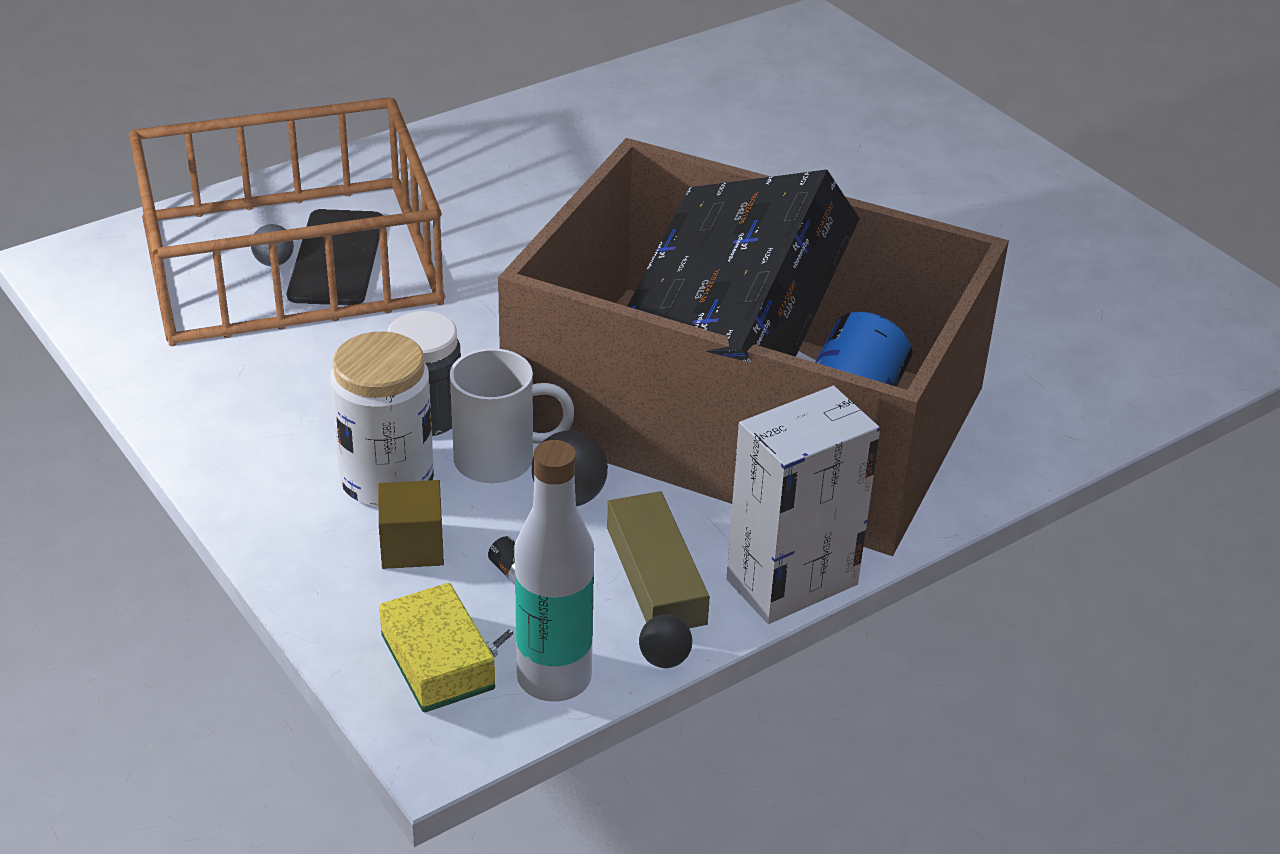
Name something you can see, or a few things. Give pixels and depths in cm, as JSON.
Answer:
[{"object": "jar", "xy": [381, 413], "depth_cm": 160.3}, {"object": "bolt", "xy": [499, 642], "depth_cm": 154.3}]

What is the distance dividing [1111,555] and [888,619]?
1.163 feet

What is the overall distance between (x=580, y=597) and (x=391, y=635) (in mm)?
174

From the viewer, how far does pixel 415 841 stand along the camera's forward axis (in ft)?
4.68

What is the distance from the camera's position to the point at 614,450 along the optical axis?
5.636 ft

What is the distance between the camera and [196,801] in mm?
2315

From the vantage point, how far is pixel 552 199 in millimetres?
2063

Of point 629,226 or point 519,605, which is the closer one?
point 519,605

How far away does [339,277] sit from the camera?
6.320 ft

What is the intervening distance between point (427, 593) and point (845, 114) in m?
0.93

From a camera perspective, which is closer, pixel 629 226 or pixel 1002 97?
pixel 629 226

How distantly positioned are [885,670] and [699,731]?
0.27 metres

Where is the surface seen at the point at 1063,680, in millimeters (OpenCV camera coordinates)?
(554, 332, 2510)

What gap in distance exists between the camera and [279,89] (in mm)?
3621

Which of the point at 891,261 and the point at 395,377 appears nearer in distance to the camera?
the point at 395,377

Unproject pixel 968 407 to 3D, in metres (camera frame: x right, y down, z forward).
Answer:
(0.306, -0.018, 1.790)

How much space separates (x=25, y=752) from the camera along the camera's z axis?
2366 mm

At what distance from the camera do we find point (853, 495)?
1542 mm
